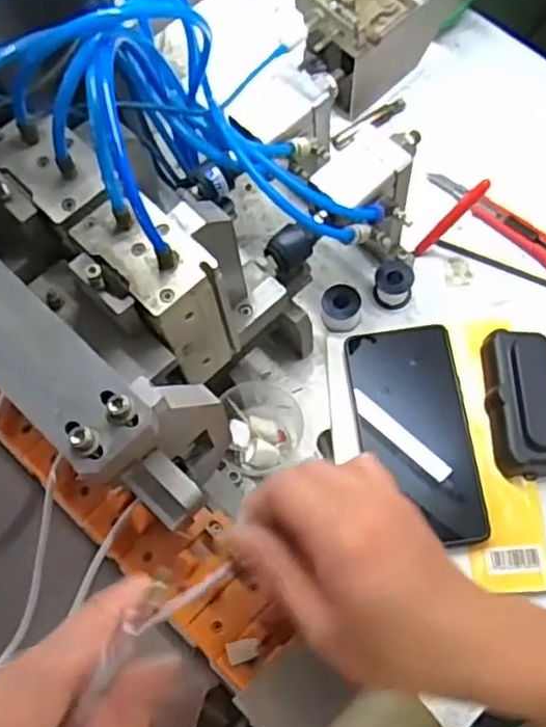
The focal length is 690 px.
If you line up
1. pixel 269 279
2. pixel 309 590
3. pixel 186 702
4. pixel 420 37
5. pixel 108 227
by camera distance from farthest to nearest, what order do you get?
pixel 420 37
pixel 269 279
pixel 108 227
pixel 186 702
pixel 309 590

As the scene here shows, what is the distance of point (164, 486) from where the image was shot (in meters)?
0.325

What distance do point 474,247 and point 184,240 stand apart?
0.301 meters

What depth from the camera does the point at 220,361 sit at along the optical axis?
1.388ft

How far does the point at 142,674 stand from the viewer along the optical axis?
205mm

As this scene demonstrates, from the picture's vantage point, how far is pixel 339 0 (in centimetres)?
56.6

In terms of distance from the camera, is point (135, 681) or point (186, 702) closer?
point (135, 681)

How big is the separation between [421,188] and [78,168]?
313 millimetres

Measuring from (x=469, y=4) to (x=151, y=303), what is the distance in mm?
468

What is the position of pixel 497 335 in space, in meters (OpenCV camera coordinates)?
(0.163, -0.018, 0.501)

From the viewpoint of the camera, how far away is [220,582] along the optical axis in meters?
0.338

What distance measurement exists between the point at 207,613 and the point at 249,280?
8.52 inches

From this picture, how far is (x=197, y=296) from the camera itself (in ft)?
1.181

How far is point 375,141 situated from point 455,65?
0.700 feet

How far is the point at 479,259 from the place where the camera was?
57.5 centimetres

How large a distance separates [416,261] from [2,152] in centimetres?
30.9

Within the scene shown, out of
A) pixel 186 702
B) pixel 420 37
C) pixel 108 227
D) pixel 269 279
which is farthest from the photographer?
pixel 420 37

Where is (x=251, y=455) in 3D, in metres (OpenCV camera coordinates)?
(-0.014, 0.065, 0.478)

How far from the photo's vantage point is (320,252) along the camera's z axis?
57.5 cm

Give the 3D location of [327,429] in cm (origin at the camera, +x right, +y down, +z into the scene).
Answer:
(4.1, 5.1, 51.0)

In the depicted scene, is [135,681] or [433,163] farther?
[433,163]

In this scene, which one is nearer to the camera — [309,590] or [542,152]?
[309,590]

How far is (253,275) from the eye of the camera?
0.461 meters
